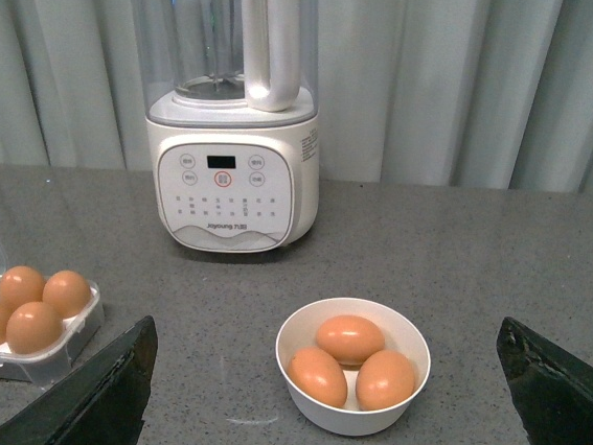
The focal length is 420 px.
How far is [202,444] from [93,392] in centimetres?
26.8

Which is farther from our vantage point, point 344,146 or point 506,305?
point 344,146

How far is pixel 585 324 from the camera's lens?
420mm

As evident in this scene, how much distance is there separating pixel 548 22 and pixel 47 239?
2.492 feet

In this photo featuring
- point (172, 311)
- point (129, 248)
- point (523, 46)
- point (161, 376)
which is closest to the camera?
point (161, 376)

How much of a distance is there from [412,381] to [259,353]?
5.51 inches

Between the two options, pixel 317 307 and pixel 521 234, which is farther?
pixel 521 234

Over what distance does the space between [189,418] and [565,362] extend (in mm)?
302

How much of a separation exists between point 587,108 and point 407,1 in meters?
0.32

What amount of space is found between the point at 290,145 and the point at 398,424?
282 mm

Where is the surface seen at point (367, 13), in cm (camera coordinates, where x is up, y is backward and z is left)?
(30.8, -61.9, -10.4)

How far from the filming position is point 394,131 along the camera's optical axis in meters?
0.72

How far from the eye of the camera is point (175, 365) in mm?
367

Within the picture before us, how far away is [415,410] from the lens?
33.0 cm

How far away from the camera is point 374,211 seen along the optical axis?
634 mm

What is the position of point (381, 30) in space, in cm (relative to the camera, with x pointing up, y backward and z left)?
(28.7, -63.2, -12.7)

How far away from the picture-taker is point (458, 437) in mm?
309

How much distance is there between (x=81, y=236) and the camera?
0.56 metres

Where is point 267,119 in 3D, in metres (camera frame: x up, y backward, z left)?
(0.106, -0.433, 0.030)

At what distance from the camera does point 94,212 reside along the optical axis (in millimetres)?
629

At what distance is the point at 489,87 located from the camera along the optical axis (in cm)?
67.8

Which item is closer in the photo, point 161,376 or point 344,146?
point 161,376

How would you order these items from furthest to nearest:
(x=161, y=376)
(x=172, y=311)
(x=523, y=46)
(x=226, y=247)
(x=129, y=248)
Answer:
(x=523, y=46) > (x=129, y=248) > (x=226, y=247) > (x=172, y=311) > (x=161, y=376)
